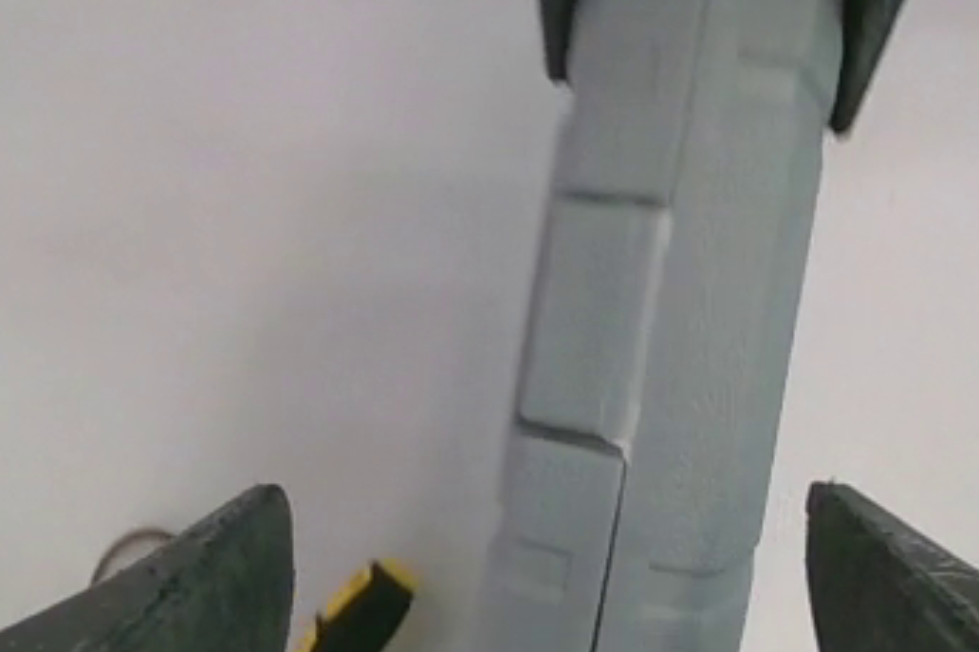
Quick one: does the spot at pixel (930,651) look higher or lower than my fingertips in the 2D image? lower
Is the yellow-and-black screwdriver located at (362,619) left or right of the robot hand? left
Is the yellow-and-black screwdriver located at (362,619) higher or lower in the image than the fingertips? lower
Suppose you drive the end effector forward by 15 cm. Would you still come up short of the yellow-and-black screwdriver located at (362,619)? no
